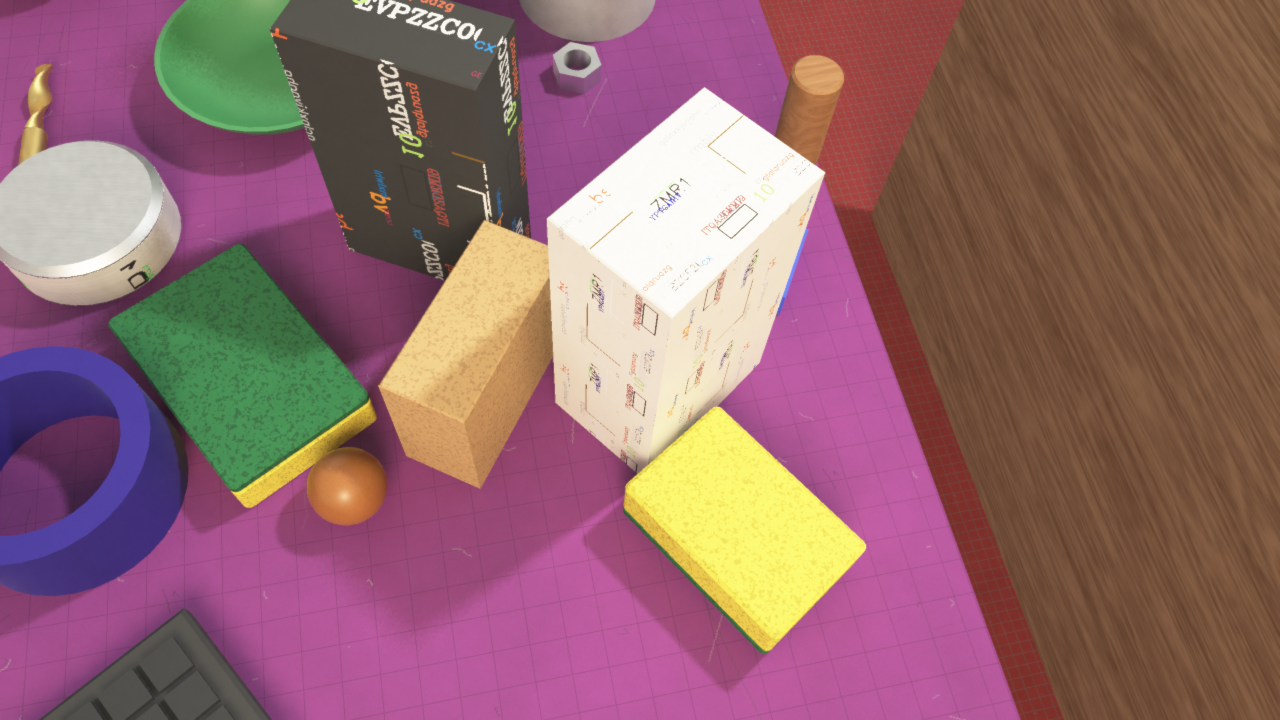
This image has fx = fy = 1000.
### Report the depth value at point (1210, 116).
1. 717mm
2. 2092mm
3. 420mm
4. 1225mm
1

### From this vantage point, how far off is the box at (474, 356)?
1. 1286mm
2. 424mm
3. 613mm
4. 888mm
2

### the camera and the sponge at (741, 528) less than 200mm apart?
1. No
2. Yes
1

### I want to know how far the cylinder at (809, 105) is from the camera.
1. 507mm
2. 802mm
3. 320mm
1

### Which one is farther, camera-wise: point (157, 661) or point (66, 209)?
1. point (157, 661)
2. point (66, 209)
2

